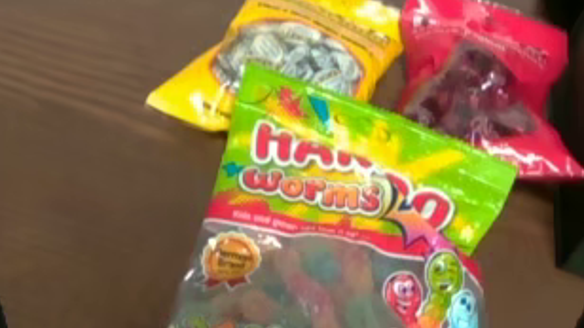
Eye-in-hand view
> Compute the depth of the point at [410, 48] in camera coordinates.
0.394 m.
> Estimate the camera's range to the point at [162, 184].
0.308 m.
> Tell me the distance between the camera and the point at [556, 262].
0.321 m.
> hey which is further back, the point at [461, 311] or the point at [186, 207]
The point at [186, 207].
